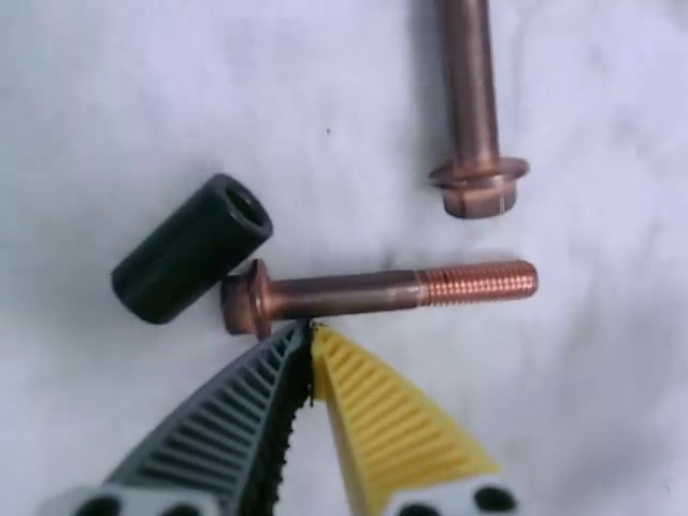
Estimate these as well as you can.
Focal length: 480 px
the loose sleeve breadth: 0.02 m
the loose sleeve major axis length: 0.04 m
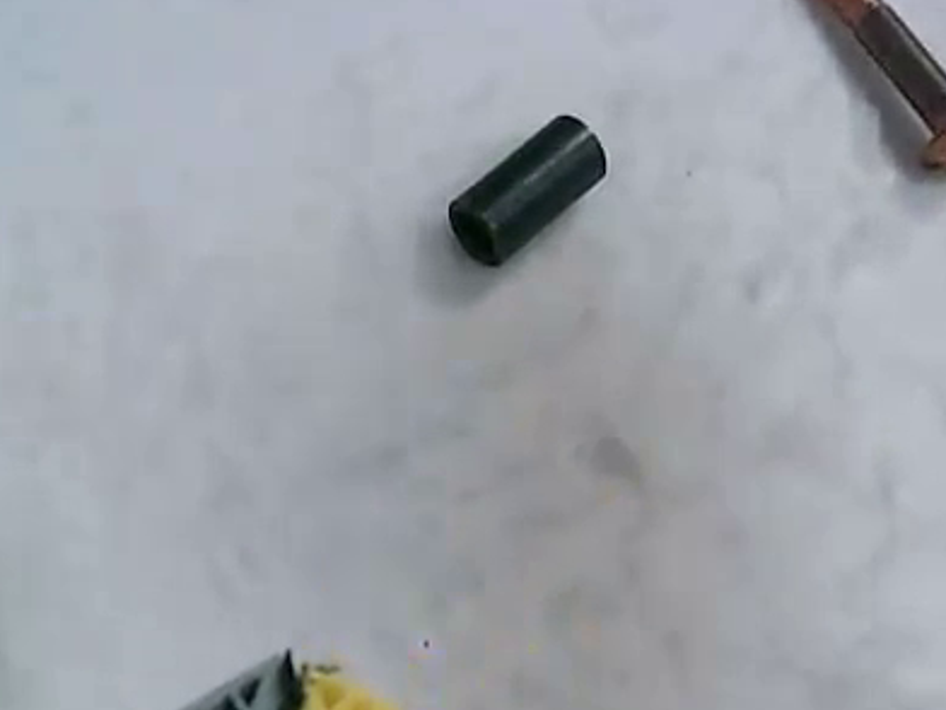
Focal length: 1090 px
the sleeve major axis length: 0.04 m
